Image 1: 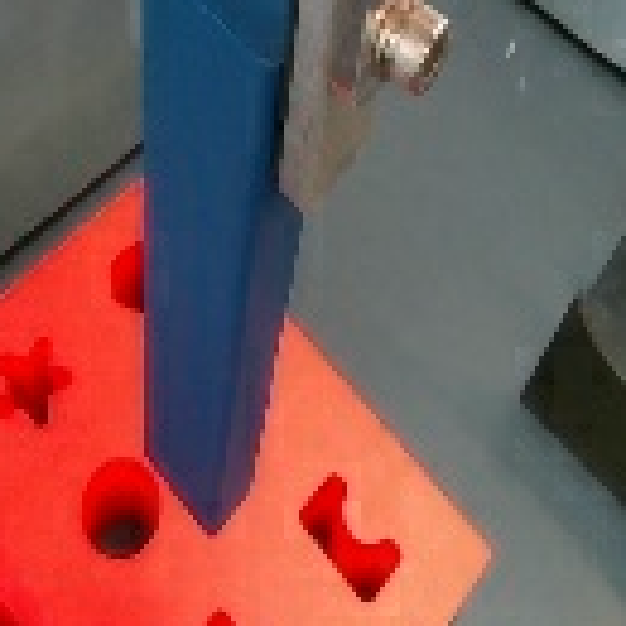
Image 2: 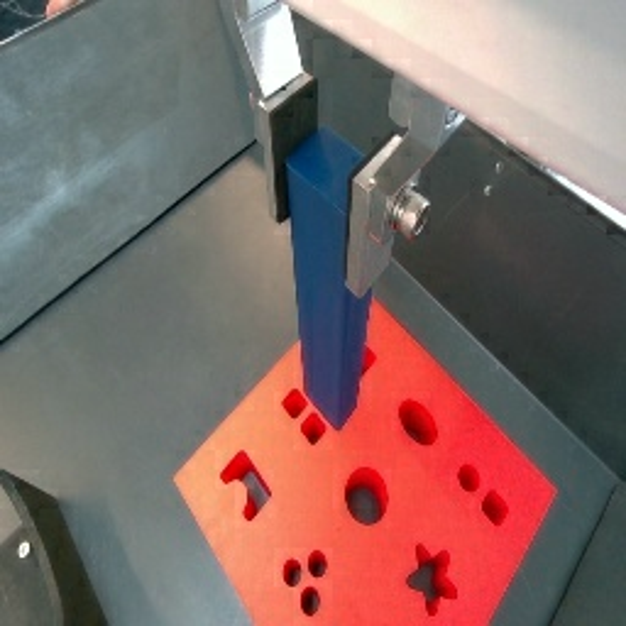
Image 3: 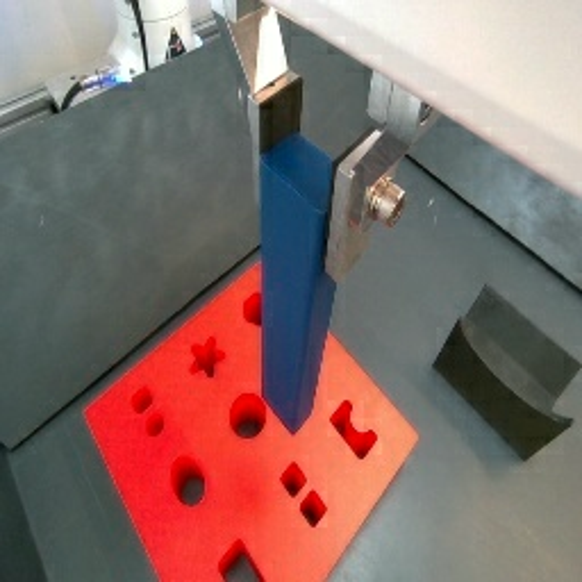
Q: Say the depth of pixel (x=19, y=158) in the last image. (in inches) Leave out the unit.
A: 13.9
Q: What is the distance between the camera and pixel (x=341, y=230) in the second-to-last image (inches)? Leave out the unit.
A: 5.2
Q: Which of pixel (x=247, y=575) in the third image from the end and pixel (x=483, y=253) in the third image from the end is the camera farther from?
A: pixel (x=483, y=253) in the third image from the end
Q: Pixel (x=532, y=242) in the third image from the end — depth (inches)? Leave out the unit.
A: 19.8
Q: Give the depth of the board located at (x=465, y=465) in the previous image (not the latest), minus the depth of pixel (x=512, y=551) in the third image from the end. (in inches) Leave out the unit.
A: -3.4
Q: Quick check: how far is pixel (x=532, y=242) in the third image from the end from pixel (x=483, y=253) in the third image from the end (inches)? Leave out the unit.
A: 1.3
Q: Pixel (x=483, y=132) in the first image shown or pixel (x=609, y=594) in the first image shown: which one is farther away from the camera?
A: pixel (x=483, y=132) in the first image shown
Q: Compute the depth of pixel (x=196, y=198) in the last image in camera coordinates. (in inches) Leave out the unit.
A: 17.7
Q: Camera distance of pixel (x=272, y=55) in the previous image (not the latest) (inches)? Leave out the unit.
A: 4.7
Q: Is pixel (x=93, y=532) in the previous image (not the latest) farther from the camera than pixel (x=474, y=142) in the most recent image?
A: no
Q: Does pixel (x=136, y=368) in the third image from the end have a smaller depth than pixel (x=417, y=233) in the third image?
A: yes
